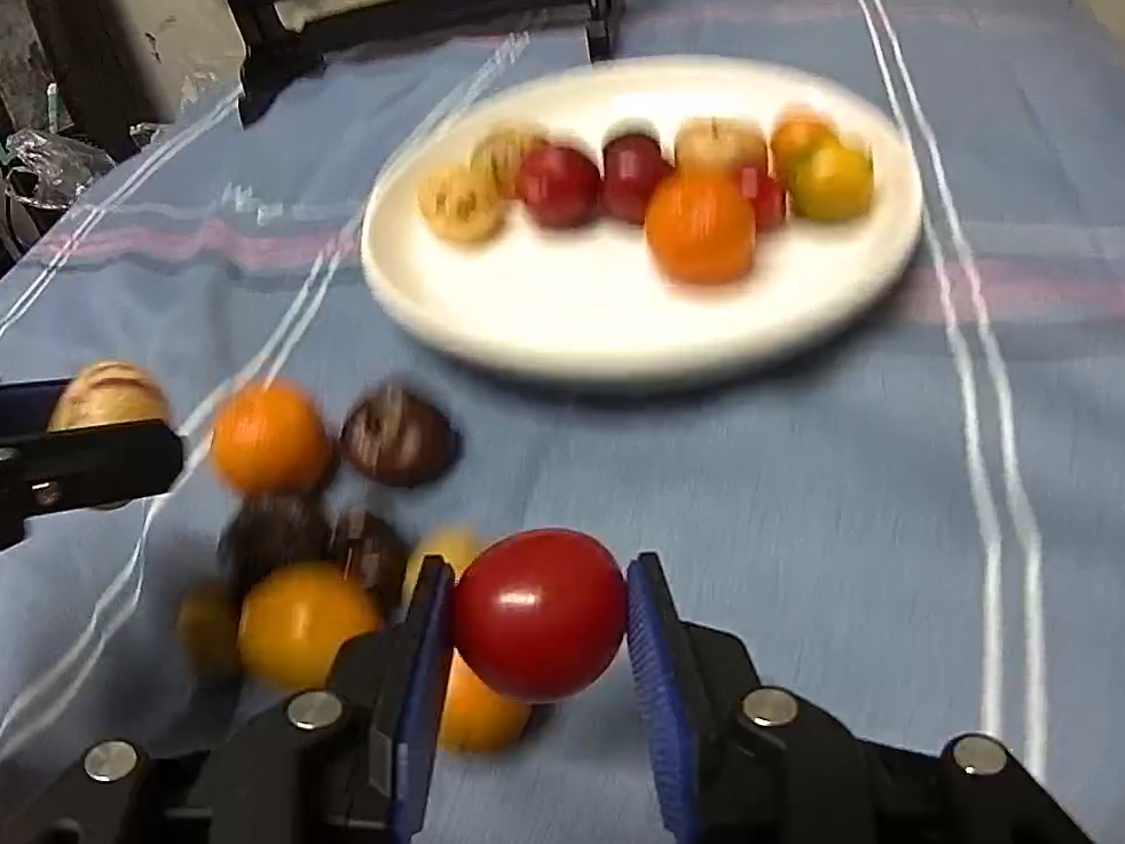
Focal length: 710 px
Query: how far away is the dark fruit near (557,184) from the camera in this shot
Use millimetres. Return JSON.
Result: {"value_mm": 303}
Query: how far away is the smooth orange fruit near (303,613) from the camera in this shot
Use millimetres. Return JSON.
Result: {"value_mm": 178}
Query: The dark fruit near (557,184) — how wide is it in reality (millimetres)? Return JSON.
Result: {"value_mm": 38}
